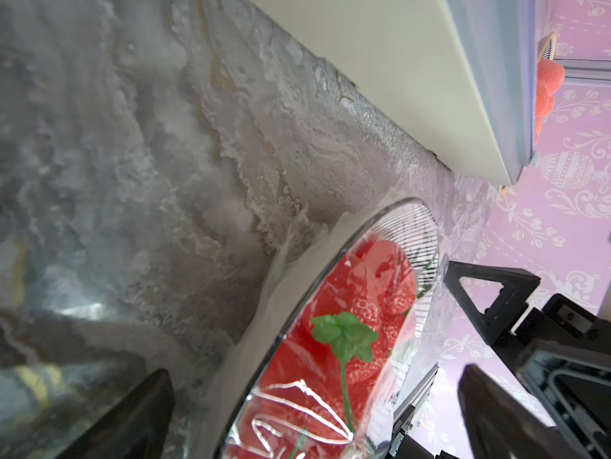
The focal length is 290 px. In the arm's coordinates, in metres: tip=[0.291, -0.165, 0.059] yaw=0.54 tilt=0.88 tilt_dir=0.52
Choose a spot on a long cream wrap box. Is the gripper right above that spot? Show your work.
Long cream wrap box: pixel (377, 48)
Spot straight below the gripper: (230, 309)
Offset right in the image ≈ 0.045 m
Offset up in the image ≈ 0.089 m
Image right, in the arm's axes = (cos(yaw), sin(yaw)) = (cos(0.54), sin(0.54)) = (0.858, 0.514)
Image up, in the arm's axes = (-sin(yaw), cos(yaw)) = (-0.514, 0.858)
Move = offset right × image right + offset up × image up = 0.045 × (0.858, 0.514) + 0.089 × (-0.514, 0.858) = (-0.007, 0.099) m
Target = tip + move = (0.291, -0.165) + (-0.007, 0.099) = (0.284, -0.066) m
Distance to move = √((-0.007)² + 0.099²) = 0.099 m
Lined up (within 0.02 m)? 0.099 ≥ 0.02, so no
